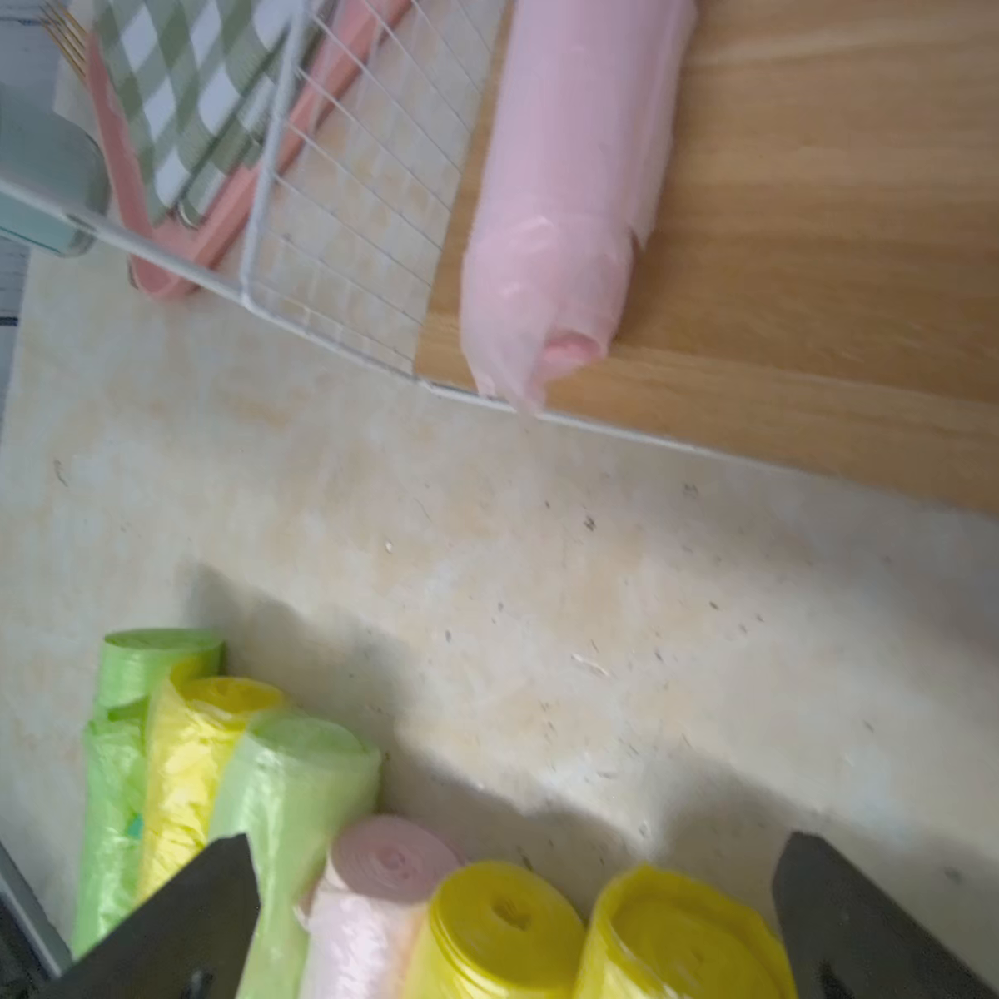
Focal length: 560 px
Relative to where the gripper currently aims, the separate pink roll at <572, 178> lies 11 millimeters to the right and 98 millimeters up.
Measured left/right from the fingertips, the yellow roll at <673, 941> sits 36 millimeters to the right.
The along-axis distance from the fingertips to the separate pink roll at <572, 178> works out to 89 millimeters.
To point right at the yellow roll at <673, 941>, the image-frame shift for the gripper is down.
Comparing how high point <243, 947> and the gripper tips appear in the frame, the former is lower.
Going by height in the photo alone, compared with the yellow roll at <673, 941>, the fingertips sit higher.
